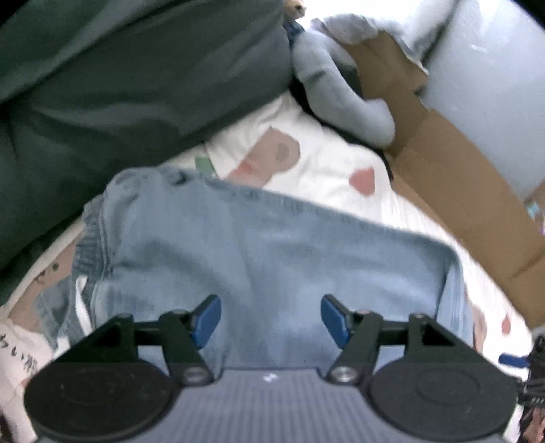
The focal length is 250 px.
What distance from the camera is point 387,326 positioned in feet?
0.29

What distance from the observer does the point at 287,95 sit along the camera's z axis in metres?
0.43

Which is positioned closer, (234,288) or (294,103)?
(234,288)

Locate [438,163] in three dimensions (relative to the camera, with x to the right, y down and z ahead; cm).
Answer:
(43.4, -20.3, 52.8)

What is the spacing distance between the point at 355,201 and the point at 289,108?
21.9 cm

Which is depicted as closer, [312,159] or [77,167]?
[77,167]

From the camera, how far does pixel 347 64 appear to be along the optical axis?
18.52 inches

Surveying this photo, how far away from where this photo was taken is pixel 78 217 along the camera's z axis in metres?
0.28

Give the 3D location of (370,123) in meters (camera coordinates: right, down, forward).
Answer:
(0.195, -0.234, 0.435)

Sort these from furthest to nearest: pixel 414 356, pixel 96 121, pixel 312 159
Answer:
pixel 312 159
pixel 96 121
pixel 414 356

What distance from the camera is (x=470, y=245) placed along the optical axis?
546 mm

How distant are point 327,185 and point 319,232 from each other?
93 millimetres

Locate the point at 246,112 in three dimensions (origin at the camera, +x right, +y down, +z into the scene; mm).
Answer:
(-45, -216, 381)

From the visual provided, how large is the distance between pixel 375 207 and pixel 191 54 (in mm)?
397

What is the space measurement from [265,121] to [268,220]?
192 millimetres

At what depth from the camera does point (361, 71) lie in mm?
504

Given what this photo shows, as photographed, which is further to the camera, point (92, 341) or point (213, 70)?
point (213, 70)

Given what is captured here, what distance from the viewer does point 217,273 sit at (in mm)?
231

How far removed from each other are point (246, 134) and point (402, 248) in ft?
1.11

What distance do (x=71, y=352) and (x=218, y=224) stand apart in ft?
0.76

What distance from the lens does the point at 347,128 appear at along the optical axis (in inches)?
17.35

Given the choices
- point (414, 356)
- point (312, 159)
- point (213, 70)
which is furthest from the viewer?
point (312, 159)

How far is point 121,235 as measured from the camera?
22.0 centimetres
